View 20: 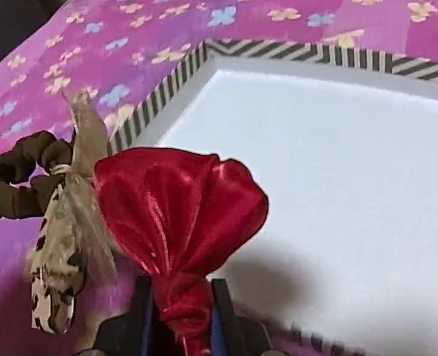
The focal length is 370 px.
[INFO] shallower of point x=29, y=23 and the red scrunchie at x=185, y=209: The red scrunchie at x=185, y=209
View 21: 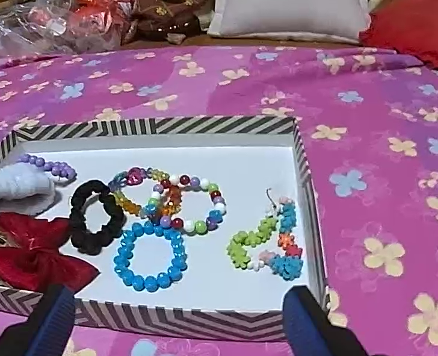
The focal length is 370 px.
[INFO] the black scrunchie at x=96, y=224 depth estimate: 30.5 cm
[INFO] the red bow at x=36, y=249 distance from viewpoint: 25.5 cm
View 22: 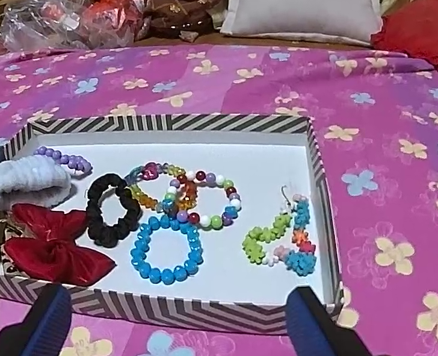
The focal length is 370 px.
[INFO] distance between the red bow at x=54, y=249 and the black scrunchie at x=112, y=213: 7.3 cm
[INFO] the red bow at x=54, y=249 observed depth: 25.5 cm
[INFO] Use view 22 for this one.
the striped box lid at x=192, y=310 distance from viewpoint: 20.6 cm
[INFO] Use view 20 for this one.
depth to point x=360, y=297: 18.4 cm
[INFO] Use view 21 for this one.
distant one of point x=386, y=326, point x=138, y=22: Point x=138, y=22
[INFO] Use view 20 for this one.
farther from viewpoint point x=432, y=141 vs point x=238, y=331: Point x=432, y=141
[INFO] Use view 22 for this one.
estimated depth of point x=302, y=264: 25.8 cm
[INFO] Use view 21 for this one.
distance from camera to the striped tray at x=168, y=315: 19.7 cm
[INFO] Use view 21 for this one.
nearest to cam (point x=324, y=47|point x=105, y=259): Point x=105, y=259
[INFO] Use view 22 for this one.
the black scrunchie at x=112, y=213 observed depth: 31.8 cm
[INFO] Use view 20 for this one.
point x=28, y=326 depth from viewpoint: 22.2 cm
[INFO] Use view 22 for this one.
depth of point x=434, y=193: 32.0 cm
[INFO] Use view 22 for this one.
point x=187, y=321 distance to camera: 21.5 cm
